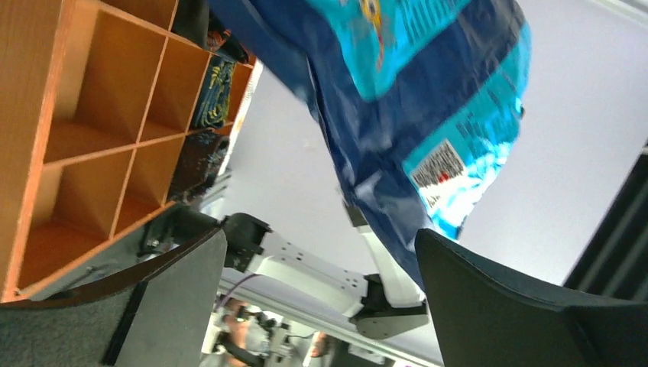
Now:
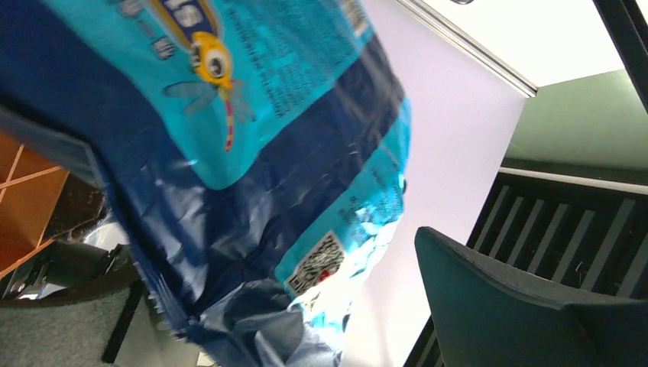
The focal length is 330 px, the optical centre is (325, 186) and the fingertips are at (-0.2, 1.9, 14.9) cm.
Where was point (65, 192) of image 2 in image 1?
[180, 160]
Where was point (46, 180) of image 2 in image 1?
[167, 148]
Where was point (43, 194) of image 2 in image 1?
[164, 160]
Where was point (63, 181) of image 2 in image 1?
[179, 149]
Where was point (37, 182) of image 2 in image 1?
[161, 148]
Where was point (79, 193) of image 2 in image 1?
[190, 160]
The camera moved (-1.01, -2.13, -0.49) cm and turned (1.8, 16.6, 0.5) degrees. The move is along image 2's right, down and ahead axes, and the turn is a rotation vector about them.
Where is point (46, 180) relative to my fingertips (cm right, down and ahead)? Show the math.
Match in image 1: (167, 148)
Lens distortion: small
With the camera's turn undone = (167, 148) rotated by (-1.8, -16.6, -0.5) degrees = (26, 154)
Shift in y = 154 - 180 = -26 px
Pixels from centre = 154 - 186 = -32 px
Depth = (focal length * move down - pixels from centre * move ahead) / shift = (330 * (-2.13) - (-32) * (-0.49)) / (-26) = (-702.9 - 15.68) / (-26) = -718.58 / (-26) = 27.6 cm
Right of the camera ≈ -23.7 cm
Down from the camera ≈ -0.5 cm
From the fingertips = (right, down, depth) - fingertips = (-23.7, -0.5, 27.6) - (-0.2, 1.9, 14.9) = (-23.5, -2.4, 12.7) cm
Between the fingers? no
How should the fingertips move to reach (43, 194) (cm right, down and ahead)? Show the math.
Match in image 1: (164, 160)
Lens distortion: small
With the camera's turn undone = (164, 160) rotated by (-1.8, -16.6, -0.5) degrees = (22, 168)
Shift in y = 168 - 194 = -26 px
Pixels from centre = 168 - 186 = -18 px
Depth = (focal length * move down - pixels from centre * move ahead) / shift = (330 * (-2.13) - (-18) * (-0.49)) / (-26) = (-702.9 - 8.82) / (-26) = -711.72 / (-26) = 27.4 cm
Right of the camera ≈ -23.8 cm
Down from the camera ≈ 0.6 cm
From the fingertips = (right, down, depth) - fingertips = (-23.8, 0.6, 27.4) - (-0.2, 1.9, 14.9) = (-23.6, -1.3, 12.5) cm
Between the fingers? no
